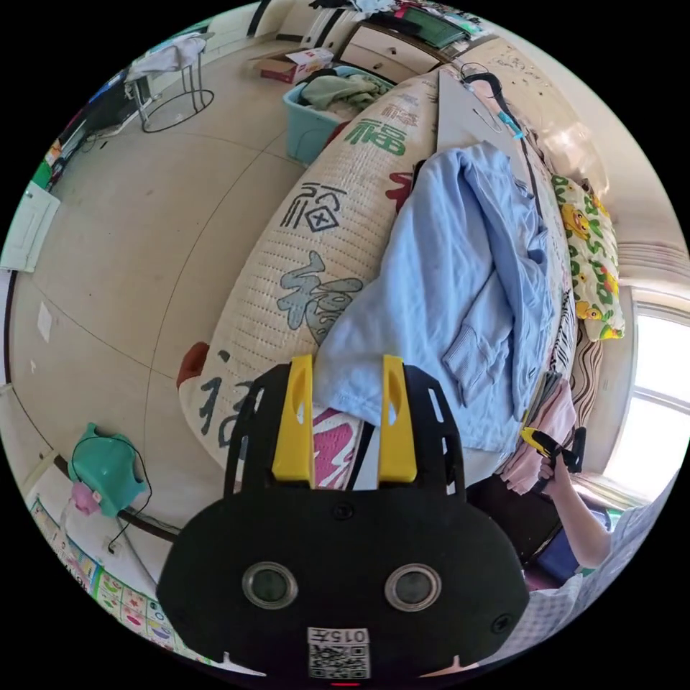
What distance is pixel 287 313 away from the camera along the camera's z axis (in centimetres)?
19.2

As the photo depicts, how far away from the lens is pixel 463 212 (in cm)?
24.6

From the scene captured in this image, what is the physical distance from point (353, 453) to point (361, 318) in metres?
0.162

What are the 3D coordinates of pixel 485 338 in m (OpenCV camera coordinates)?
(0.215, -0.020, 0.270)

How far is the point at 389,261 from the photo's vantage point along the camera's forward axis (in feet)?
0.655

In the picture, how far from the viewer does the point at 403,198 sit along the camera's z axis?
0.731 ft

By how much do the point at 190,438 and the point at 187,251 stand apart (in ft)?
2.262

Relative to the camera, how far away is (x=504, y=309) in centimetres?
29.1

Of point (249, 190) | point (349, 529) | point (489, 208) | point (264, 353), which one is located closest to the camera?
point (349, 529)

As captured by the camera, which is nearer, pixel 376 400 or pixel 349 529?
pixel 349 529

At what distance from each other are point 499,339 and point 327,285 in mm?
286

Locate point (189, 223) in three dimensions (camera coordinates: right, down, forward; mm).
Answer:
(-555, -449, 490)

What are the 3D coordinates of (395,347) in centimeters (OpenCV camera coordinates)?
(5.1, -0.4, 20.6)

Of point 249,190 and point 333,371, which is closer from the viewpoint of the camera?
point 333,371

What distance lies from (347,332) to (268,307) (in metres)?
0.083

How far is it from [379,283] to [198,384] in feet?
0.790

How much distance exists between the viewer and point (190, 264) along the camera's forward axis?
52.2 cm

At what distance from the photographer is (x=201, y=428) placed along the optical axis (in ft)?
0.640

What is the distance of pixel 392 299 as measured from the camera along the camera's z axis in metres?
0.200

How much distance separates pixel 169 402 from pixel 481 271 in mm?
975

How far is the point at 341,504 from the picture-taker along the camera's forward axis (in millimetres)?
47

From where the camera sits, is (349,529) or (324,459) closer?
(349,529)

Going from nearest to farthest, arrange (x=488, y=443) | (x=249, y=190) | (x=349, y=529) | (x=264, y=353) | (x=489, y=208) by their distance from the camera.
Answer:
(x=349, y=529) → (x=264, y=353) → (x=489, y=208) → (x=488, y=443) → (x=249, y=190)
